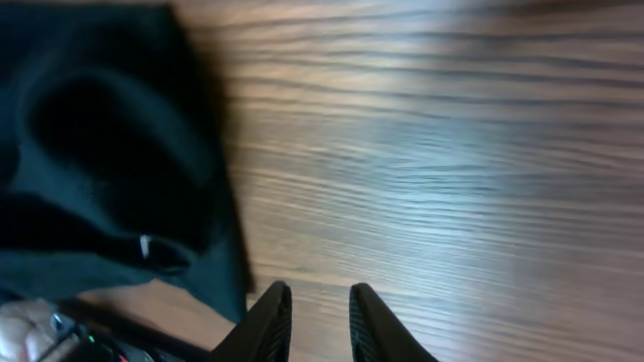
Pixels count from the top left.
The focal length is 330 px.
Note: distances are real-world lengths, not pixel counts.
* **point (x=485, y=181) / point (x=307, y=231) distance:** 4.1 in
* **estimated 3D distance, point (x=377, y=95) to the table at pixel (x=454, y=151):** 1.5 in
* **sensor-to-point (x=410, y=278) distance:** 7.3 in
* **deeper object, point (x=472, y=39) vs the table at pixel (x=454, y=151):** the table at pixel (x=454, y=151)
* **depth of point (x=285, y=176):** 7.0 in
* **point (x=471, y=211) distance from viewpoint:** 5.7 in
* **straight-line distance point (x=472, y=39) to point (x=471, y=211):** 2.9 in
